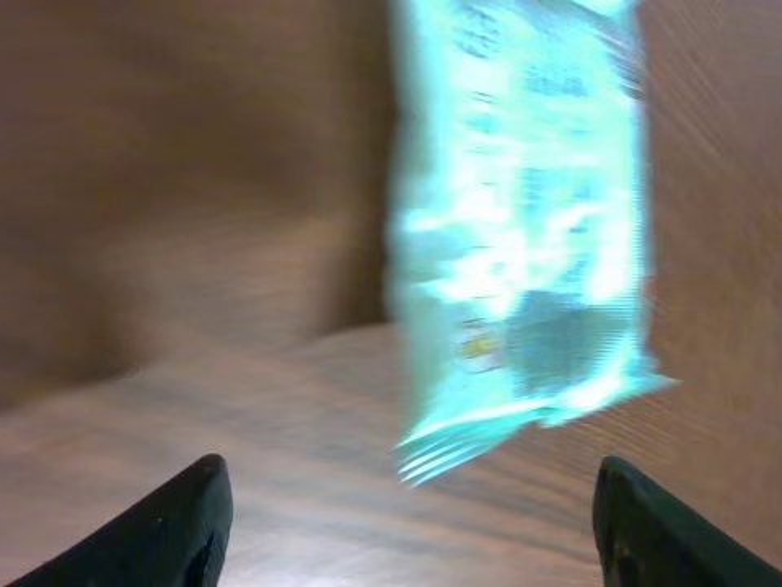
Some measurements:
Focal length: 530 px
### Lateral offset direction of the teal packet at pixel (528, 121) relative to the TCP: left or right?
right

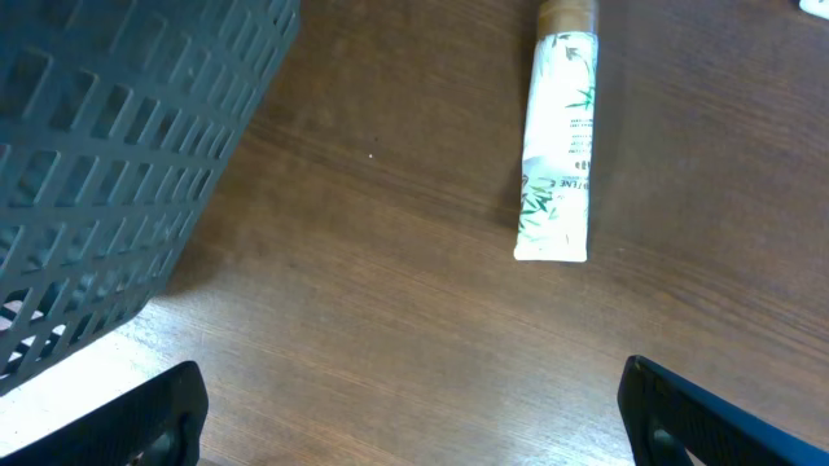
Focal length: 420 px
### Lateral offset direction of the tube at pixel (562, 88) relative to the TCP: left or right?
right

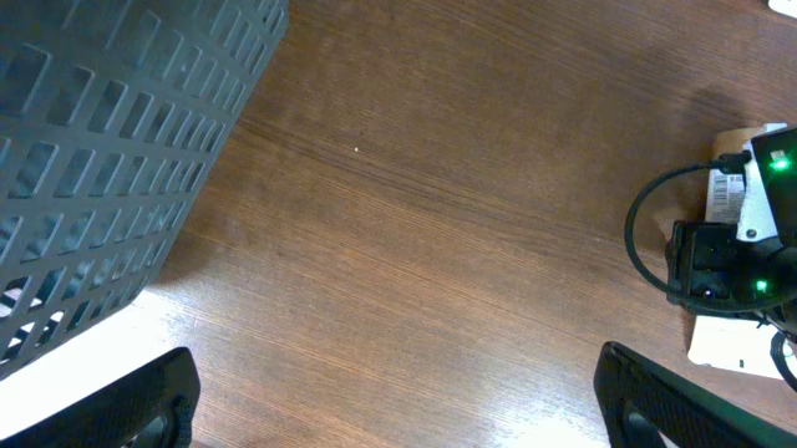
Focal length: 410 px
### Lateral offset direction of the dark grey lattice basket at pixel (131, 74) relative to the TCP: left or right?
left

